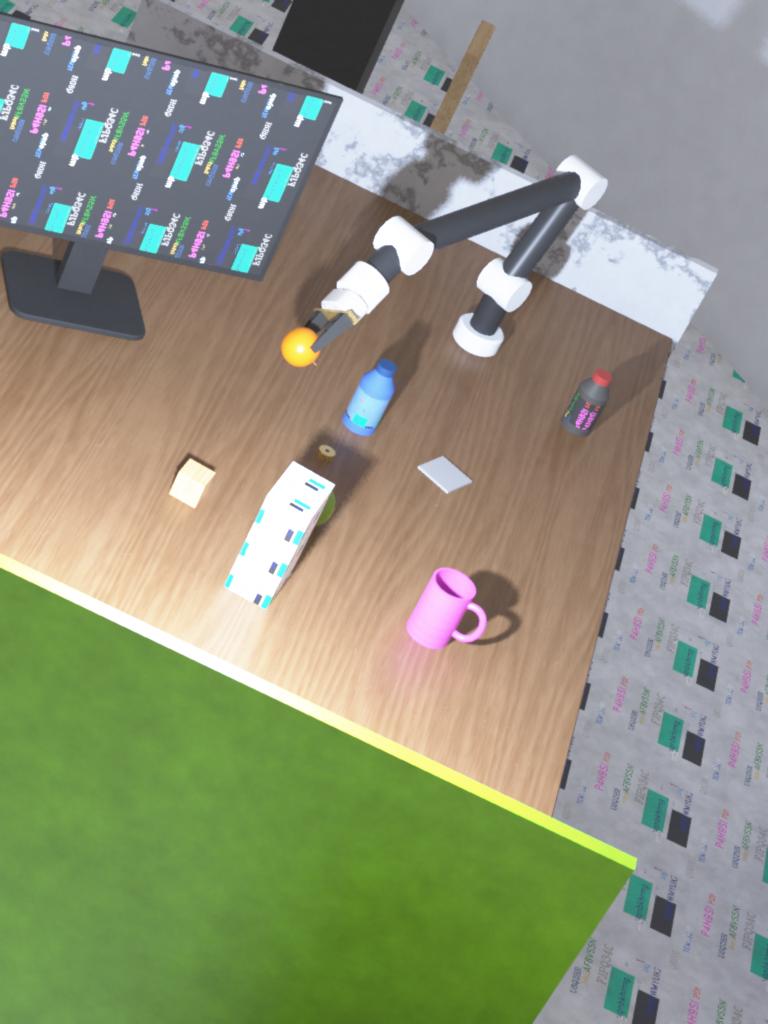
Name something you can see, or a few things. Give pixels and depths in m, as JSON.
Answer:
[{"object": "mug", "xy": [444, 610], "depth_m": 3.535}, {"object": "box", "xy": [279, 535], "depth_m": 3.426}]

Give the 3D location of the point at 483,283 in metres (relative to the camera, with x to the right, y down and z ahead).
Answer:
(0.167, -0.383, 4.196)

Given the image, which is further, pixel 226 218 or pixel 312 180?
pixel 312 180

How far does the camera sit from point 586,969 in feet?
14.912

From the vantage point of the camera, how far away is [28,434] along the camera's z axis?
11.767 feet

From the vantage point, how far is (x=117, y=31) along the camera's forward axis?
21.647 ft

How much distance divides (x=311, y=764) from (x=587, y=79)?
4.371m

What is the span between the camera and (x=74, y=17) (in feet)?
21.532

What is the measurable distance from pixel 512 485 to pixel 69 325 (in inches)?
29.32

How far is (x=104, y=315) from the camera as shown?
12.723ft

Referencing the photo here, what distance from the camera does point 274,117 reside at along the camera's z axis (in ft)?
12.311

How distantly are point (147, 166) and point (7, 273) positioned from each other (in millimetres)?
289

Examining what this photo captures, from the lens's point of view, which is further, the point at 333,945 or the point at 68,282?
the point at 68,282

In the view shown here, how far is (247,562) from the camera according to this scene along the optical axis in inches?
136.40

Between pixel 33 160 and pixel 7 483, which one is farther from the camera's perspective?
pixel 33 160

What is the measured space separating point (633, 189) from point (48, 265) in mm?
3109

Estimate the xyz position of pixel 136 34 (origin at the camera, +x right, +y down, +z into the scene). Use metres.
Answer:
(-0.444, -0.856, 4.483)

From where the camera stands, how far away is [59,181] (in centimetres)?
374.6
